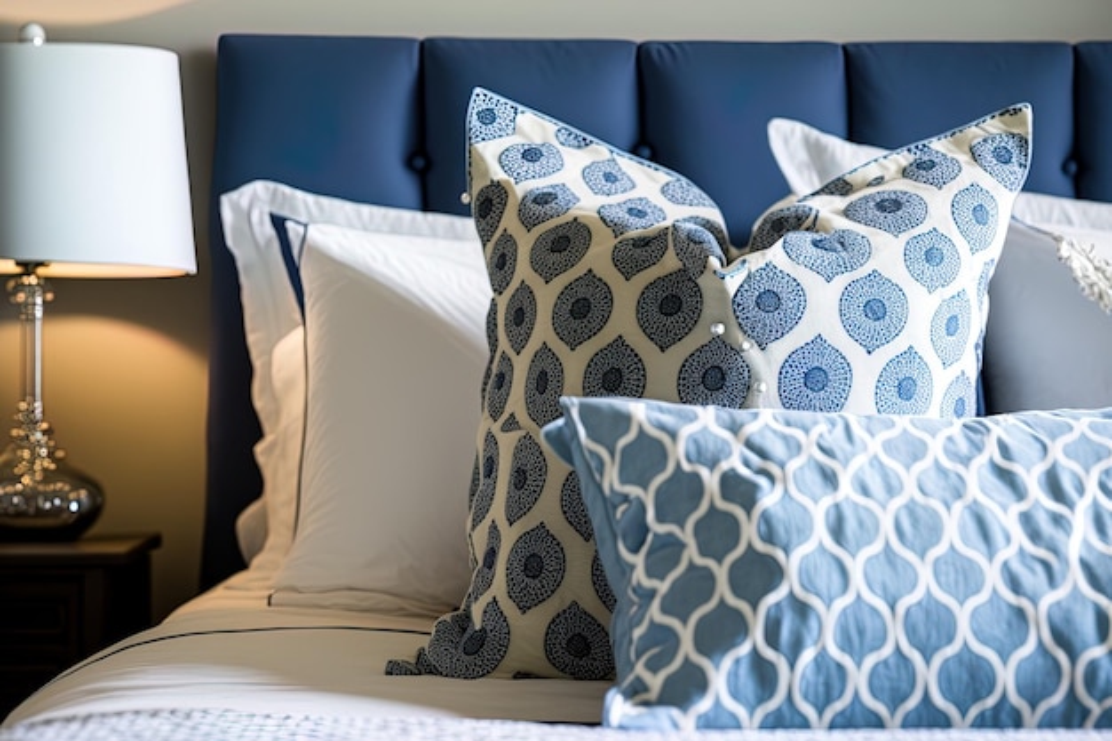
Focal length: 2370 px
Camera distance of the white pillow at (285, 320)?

Roughly 2.50 meters from the viewpoint.

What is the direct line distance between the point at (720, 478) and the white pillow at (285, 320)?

The distance is about 0.91 meters.

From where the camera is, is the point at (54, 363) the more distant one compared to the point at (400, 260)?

yep

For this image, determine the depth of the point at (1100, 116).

I'd estimate 2.63 meters.

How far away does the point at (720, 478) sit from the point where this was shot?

It's about 1.69 meters away.

